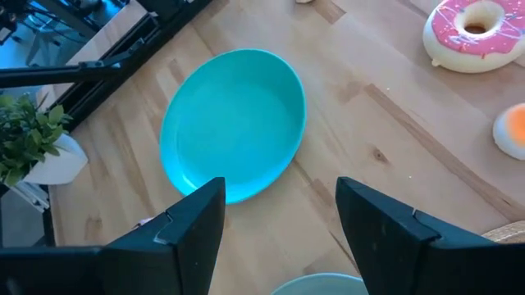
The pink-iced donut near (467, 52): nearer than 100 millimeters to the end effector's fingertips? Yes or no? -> No.
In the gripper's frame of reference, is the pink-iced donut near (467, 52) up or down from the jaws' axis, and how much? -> Up by 51 millimeters.
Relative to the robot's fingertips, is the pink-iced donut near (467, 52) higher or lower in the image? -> Higher.
